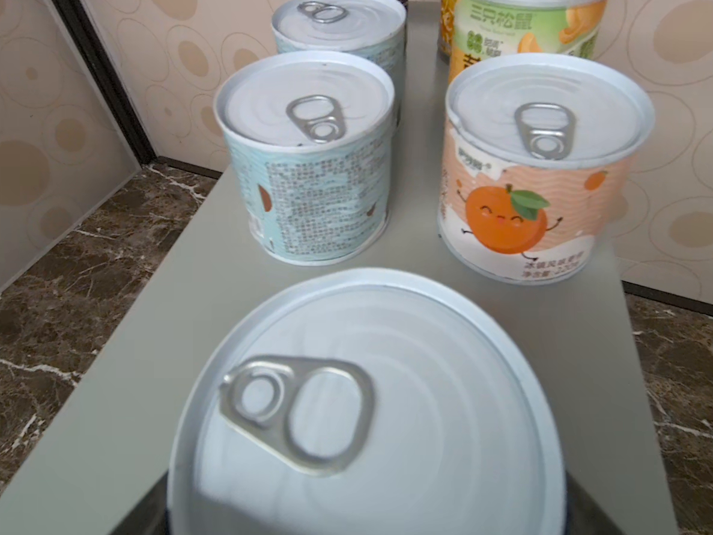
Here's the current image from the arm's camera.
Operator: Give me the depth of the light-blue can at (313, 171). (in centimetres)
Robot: 15.1 cm
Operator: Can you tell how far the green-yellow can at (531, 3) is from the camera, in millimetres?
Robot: 165 mm
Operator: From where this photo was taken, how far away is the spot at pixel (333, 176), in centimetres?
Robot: 15.5 cm
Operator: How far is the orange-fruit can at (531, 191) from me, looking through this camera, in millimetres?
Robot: 139 mm
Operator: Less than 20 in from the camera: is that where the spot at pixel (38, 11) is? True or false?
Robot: False
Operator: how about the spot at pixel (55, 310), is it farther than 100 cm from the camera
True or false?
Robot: False
